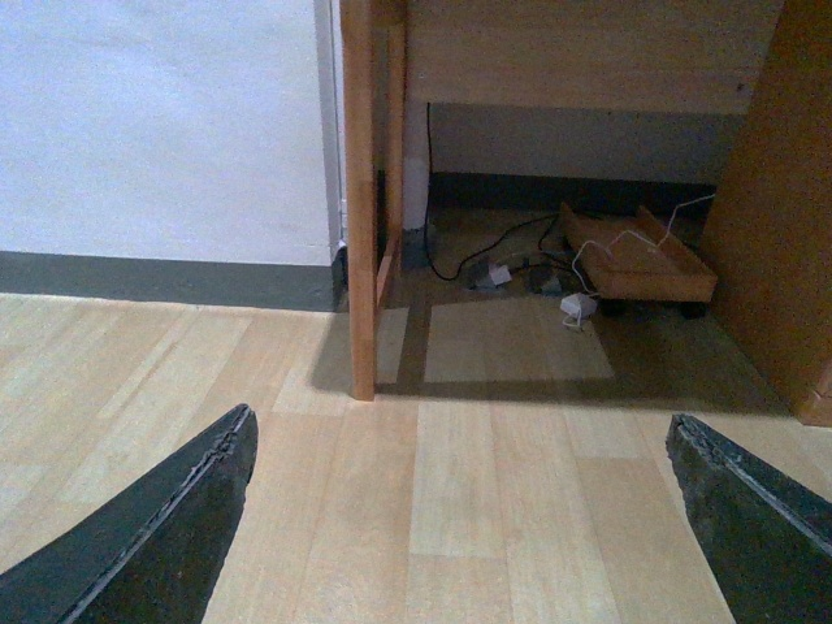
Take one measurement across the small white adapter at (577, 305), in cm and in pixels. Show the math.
True size: about 6.9 cm
Opposite edges: (562, 298), (591, 312)
Apparent size = sqrt((591 - 562)^2 + (312 - 298)^2) = 32 px
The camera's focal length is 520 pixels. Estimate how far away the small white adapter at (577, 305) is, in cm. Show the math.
Depth = focal length * true size / apparent size = 520 * 6.9 / 32 = 112.1 cm
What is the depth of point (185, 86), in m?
1.038
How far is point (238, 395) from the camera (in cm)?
88.9
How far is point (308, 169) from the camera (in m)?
1.123
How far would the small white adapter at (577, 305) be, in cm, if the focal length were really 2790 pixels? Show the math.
Depth = focal length * true size / apparent size = 2790 * 6.9 / 32 = 601.6 cm
